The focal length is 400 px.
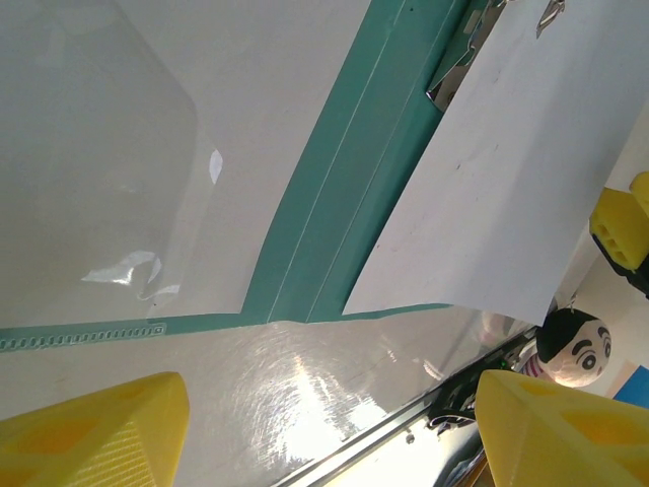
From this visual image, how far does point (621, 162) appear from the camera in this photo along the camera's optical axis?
1.343ft

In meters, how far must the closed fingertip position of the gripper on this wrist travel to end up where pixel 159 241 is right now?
0.063

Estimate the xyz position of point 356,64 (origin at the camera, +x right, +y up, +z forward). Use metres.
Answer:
(0.010, 0.056, 0.125)

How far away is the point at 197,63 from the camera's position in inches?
3.74

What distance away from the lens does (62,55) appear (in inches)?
3.08

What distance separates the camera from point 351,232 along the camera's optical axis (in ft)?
0.553

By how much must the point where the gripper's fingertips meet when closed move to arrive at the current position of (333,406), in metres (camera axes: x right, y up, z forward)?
(0.004, -0.069, 0.158)

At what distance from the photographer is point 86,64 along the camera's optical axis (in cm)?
8.1

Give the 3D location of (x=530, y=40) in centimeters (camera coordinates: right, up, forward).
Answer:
(9.6, 9.4, 18.4)

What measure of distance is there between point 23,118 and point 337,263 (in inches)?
4.71

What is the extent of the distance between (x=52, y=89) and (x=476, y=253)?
25.5cm

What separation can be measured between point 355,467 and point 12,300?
0.328 meters

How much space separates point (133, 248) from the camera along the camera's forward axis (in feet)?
0.357

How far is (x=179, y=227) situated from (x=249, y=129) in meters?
0.035

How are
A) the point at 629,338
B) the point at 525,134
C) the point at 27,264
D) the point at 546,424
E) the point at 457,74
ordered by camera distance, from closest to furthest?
the point at 546,424, the point at 27,264, the point at 457,74, the point at 525,134, the point at 629,338

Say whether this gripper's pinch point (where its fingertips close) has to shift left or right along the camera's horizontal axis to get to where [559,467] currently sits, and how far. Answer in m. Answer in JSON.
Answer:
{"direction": "right", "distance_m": 0.035}

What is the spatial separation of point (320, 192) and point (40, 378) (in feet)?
0.337

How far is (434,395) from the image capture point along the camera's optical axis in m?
0.397

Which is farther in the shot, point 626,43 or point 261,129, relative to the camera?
point 626,43

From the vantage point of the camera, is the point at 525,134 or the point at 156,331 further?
the point at 525,134

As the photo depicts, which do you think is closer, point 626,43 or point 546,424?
point 546,424

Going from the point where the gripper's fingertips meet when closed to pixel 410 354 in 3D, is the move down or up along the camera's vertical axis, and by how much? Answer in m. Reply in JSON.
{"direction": "down", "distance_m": 0.048}

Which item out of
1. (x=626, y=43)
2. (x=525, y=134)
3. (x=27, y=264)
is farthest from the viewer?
(x=626, y=43)

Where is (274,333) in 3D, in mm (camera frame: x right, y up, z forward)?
(-22, -39, 173)

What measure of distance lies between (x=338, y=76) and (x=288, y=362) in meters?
0.131

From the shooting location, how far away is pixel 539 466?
2.67 inches

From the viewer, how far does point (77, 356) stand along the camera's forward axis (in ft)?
0.379
